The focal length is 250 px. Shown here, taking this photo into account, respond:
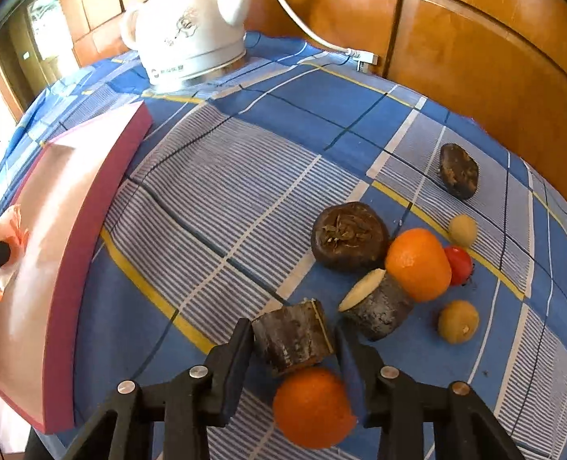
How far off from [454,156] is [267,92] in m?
0.193

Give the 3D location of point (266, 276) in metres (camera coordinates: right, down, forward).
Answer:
(-0.010, 0.026, 0.141)

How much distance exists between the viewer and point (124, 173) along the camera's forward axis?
0.191m

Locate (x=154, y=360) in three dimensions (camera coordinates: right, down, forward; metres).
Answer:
(-0.075, 0.071, 0.112)

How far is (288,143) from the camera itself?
0.645 ft

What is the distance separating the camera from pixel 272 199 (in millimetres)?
168

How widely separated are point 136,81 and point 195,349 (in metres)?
0.436

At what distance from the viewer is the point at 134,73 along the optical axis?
327 millimetres

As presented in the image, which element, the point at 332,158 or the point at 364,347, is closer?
the point at 364,347

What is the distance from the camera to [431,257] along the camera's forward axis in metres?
0.112

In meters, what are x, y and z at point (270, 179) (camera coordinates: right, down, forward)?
(-0.009, -0.037, 0.178)

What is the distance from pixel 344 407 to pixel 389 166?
177 millimetres

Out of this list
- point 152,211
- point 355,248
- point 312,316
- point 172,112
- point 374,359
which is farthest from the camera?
point 172,112

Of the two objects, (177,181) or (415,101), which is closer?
(177,181)

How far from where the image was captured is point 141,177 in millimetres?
174

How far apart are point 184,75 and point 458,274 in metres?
0.359

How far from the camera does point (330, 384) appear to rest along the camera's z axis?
0.086 m

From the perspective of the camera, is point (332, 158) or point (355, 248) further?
point (332, 158)

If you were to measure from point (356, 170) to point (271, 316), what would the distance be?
0.133m

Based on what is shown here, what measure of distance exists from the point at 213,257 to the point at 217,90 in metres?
0.208

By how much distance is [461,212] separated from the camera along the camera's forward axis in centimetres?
16.6

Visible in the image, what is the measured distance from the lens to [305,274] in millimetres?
142

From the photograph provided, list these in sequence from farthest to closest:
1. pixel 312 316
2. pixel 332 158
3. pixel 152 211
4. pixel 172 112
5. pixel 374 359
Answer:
pixel 172 112
pixel 332 158
pixel 152 211
pixel 312 316
pixel 374 359
